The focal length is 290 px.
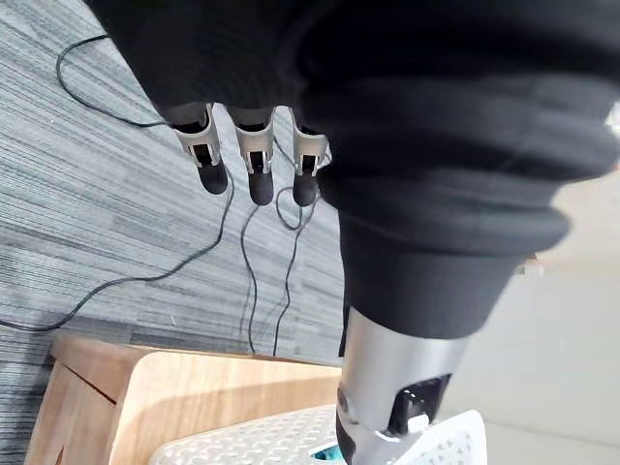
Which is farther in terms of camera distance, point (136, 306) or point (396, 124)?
point (136, 306)

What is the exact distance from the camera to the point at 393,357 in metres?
0.070

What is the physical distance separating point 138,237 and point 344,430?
0.616 meters

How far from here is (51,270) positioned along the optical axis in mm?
479

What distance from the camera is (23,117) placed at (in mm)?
472

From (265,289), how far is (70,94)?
0.582 m

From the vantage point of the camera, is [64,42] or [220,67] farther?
[64,42]

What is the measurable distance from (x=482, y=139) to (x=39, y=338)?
0.642m

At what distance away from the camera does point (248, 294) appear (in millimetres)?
783

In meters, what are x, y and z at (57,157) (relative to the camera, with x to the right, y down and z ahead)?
(-0.444, -0.143, 0.500)

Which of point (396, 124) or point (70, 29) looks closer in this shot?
point (396, 124)

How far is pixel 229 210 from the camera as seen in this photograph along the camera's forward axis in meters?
0.765

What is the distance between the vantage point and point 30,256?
1.514ft

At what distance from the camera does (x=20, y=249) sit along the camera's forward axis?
45.4cm

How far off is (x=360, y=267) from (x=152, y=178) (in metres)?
0.671

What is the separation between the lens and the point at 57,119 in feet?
1.661

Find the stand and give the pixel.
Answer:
(183,396)

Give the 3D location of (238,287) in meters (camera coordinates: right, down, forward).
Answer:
(-0.206, 0.119, 0.761)
